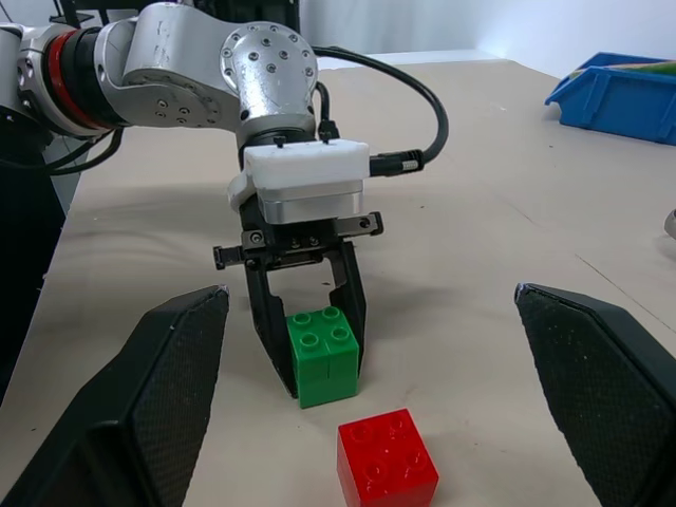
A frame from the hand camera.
Looking through the camera, the point at (204, 58) is about 22.2 centimetres away.
Looking through the camera, the point at (249, 158) is about 17.8 centimetres away.
In this image, the depth of the point at (100, 252) is roughly 31.7 centimetres.
The distance from the camera to the point at (600, 111) comes out to 54.5 centimetres.
The point at (628, 361) is at a depth of 6.5 centimetres.
Seen from the camera, the point at (545, 382) lies at a depth of 8.8 centimetres.
The distance from the point at (545, 382) to the point at (100, 252) is 32.0 centimetres.
From the viewpoint of this photo, the point at (649, 117) is 52.4 centimetres away.
